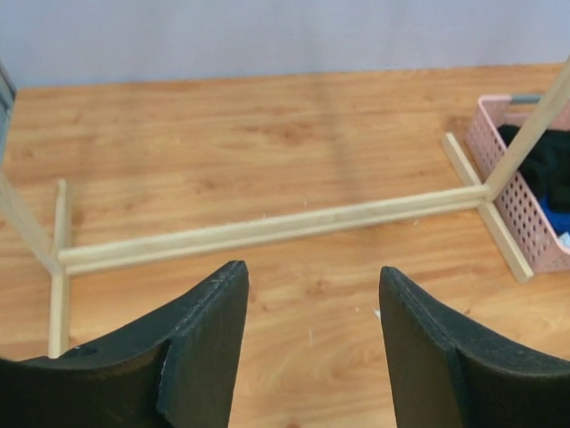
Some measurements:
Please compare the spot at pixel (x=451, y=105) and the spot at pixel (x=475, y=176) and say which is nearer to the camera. Between the spot at pixel (x=451, y=105) and the spot at pixel (x=475, y=176), the one that comes first in depth is the spot at pixel (x=475, y=176).
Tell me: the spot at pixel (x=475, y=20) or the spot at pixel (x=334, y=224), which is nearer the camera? Between the spot at pixel (x=475, y=20) and the spot at pixel (x=334, y=224), the one closer to the camera is the spot at pixel (x=334, y=224).
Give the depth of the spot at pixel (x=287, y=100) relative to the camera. In camera coordinates, the spot at pixel (x=287, y=100) has a depth of 0.753 metres.
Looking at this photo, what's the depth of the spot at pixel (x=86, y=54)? The spot at pixel (x=86, y=54) lies at roughly 0.699 metres from the camera.
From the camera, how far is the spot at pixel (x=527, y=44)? Looking through the camera, the spot at pixel (x=527, y=44) is about 0.831 metres away.
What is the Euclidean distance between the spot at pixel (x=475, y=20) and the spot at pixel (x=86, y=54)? distance from the spot at pixel (x=475, y=20) to the spot at pixel (x=86, y=54) is roughly 0.672 metres
